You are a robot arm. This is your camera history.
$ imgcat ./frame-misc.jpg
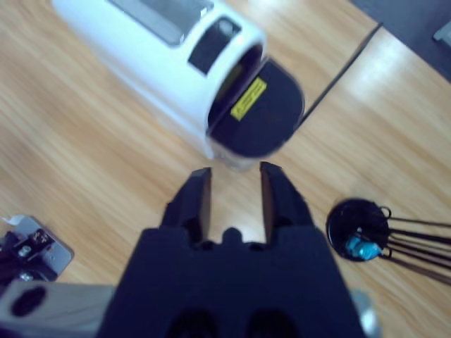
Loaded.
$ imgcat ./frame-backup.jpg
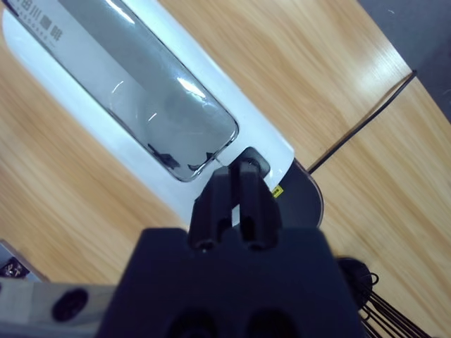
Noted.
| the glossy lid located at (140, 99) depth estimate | 11.8 cm. |
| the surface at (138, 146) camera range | 12.4 cm. |
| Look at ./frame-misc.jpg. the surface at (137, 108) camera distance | 37.8 cm. |
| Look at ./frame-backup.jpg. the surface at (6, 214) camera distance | 31.7 cm. |
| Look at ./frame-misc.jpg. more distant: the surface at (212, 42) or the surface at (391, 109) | The surface at (391, 109). |
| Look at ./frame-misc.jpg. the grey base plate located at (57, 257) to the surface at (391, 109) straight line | 65.1 cm. |
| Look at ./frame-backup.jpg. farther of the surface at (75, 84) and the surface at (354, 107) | The surface at (354, 107). |
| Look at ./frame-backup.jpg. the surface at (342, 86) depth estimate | 35.1 cm. |
